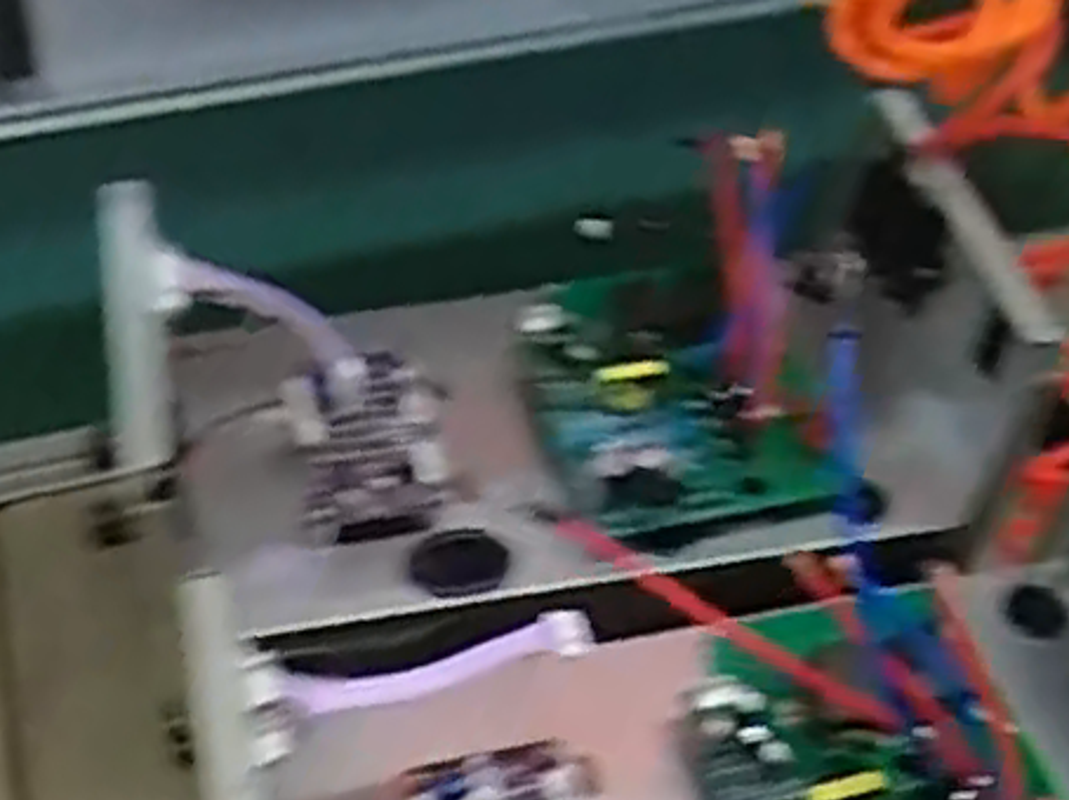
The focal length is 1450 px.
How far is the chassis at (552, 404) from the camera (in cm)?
63.5
